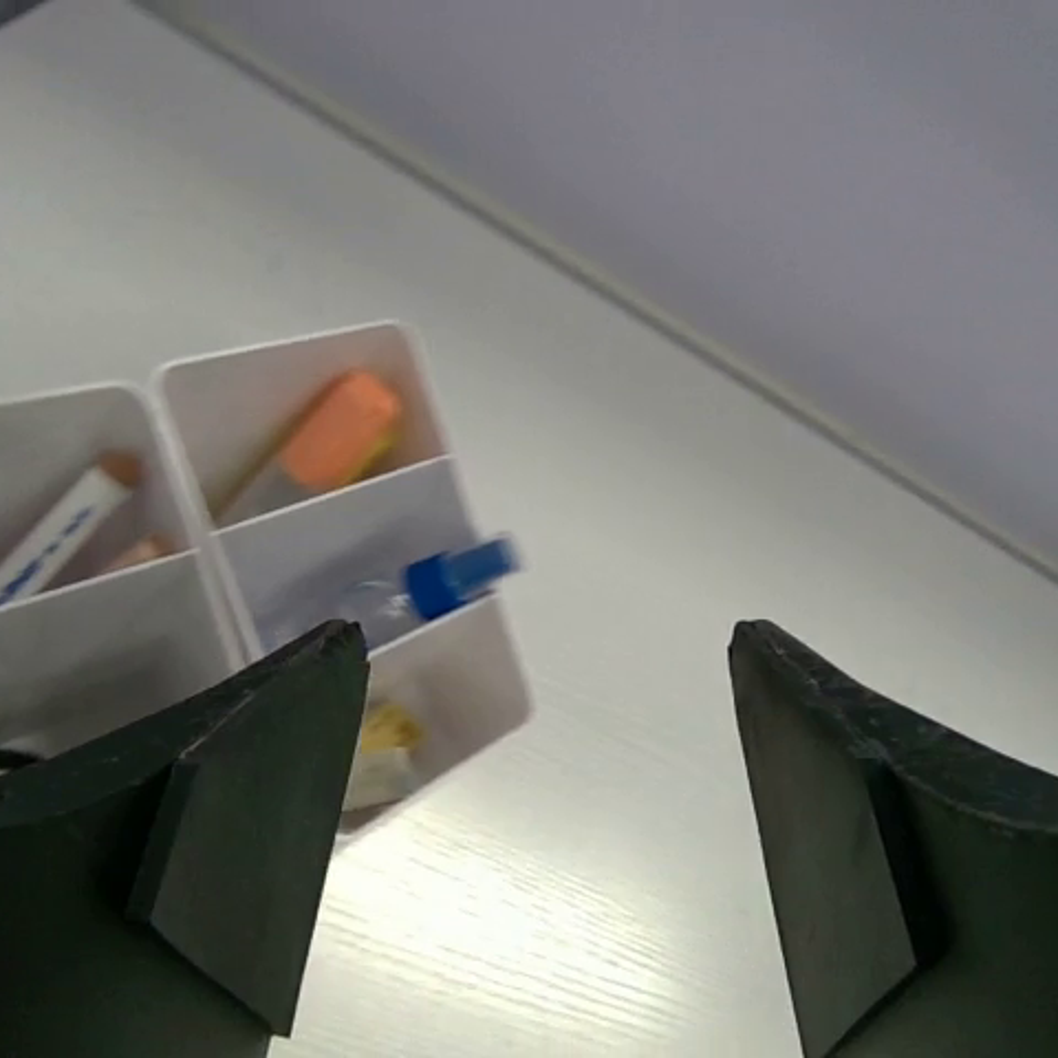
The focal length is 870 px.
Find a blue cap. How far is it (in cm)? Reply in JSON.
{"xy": [444, 583], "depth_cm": 30.9}
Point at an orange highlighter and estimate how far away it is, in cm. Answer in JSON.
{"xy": [344, 430], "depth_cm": 30.7}
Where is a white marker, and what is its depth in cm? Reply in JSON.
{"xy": [104, 483], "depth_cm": 25.7}
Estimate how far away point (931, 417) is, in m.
0.676
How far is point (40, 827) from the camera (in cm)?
6.2
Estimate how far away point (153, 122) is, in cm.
48.2
